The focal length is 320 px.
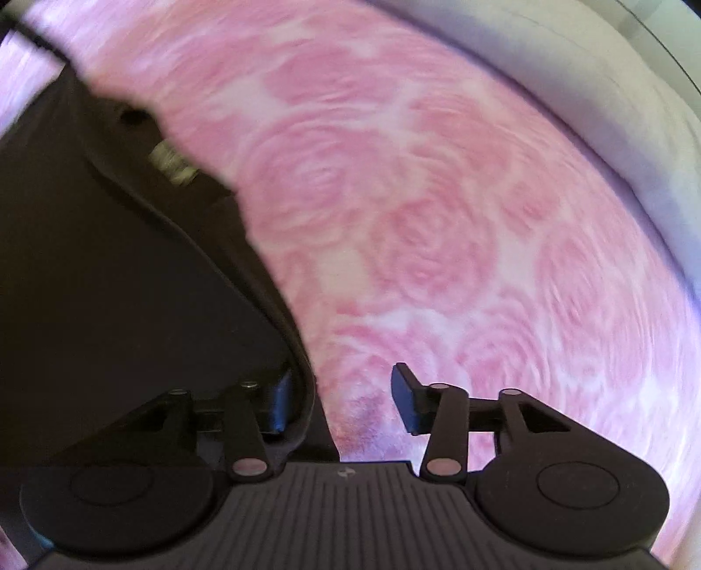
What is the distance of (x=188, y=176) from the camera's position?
195 mm

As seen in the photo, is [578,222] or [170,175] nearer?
[170,175]

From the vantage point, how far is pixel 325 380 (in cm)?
19.2

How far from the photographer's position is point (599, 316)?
0.25 m

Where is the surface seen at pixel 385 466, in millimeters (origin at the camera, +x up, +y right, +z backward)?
(-32, 8, -58)

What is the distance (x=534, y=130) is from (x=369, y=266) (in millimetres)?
289

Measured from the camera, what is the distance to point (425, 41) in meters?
0.31

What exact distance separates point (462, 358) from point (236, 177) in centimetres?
20.3

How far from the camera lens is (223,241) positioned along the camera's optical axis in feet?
0.60

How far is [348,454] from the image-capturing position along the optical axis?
0.18m

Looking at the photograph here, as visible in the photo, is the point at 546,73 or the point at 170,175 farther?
the point at 546,73

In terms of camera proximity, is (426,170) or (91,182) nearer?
(91,182)

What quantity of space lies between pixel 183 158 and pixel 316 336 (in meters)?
0.16

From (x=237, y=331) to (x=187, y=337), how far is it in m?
0.03

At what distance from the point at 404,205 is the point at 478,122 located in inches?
6.02

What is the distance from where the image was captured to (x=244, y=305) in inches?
7.00

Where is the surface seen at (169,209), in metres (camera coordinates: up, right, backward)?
(0.056, -0.111, -0.178)

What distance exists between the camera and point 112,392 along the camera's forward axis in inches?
5.64

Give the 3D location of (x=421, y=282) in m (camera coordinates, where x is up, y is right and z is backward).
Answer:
(0.012, 0.051, -0.221)

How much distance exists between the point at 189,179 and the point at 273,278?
93mm

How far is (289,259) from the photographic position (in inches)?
8.12
